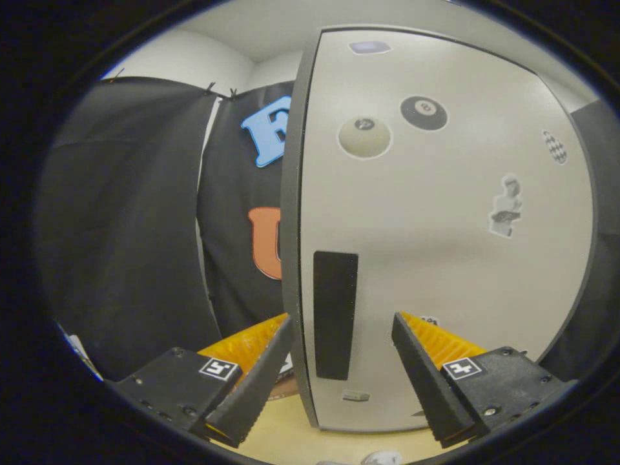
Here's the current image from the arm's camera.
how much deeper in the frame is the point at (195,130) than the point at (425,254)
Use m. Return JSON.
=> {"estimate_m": 0.577}
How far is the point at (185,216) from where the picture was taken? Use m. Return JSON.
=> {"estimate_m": 0.759}
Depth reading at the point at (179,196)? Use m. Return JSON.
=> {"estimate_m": 0.731}
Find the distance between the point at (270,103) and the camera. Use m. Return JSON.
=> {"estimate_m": 0.753}
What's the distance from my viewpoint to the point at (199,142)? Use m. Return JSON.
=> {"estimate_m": 0.776}
